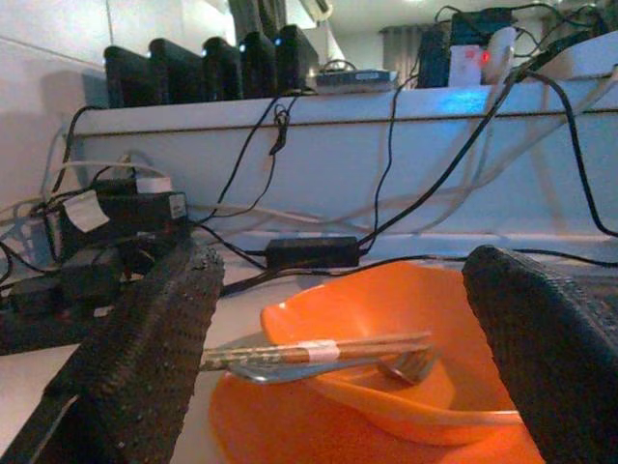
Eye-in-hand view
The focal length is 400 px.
Which has the larger distance to the camera, pixel (54, 157) or pixel (265, 373)? Reply in plain English. I'd go with pixel (54, 157).
Give me the range from the camera to pixel (123, 141). Reply in plain English. Roughly 632 mm from the viewpoint.
What's the distance from my viewpoint to pixel (76, 195)? Reply in plain English. 496 mm, roughly.
So how far away from us is pixel (377, 357) in this picture? Reply in plain English. It's 236 mm away.
